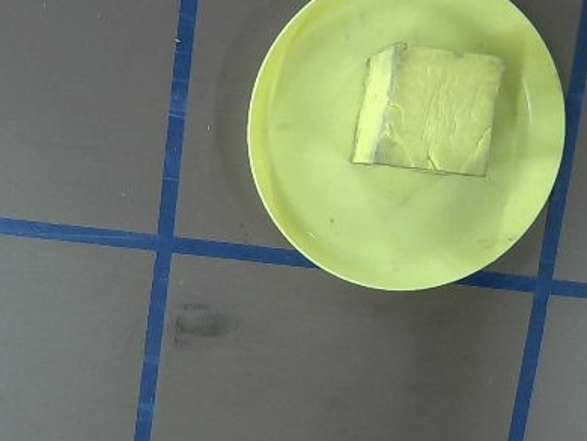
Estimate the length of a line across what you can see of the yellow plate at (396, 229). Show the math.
Actual span ≈ 18.4 cm
Edges: (249, 127), (563, 127)
Span in pixels = 563 - 249 = 314 px
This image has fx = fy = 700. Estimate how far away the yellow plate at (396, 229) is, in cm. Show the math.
Depth = focal length * actual span / span in pixels = 700 * 18.4 / 314 = 41.0 cm
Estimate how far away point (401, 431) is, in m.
0.443
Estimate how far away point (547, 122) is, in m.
0.409
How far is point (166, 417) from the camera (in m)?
0.436
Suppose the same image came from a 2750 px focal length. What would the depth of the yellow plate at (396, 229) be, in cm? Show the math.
Depth = focal length * actual span / span in pixels = 2750 * 18.4 / 314 = 161.1 cm
